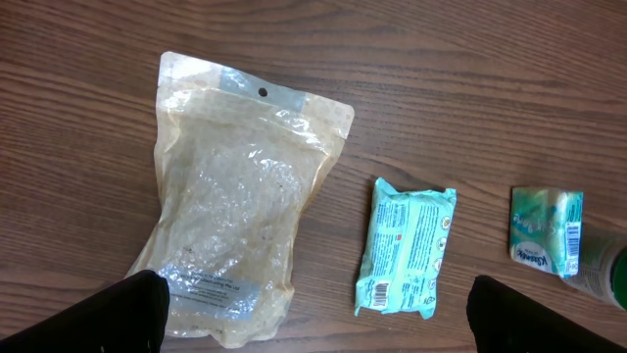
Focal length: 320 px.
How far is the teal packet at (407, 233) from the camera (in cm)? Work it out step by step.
Actual span ≈ 11.6 cm
Opposite edges: (393, 312), (415, 191)
Span in pixels = √((415 - 393)² + (312 - 191)²) = 123 px
Distance = focal length × actual span / span in pixels = 320 × 11.6 / 123 = 30.2 cm
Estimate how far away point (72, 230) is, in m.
0.266
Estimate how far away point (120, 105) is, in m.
0.264
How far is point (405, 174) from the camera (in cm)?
30.4
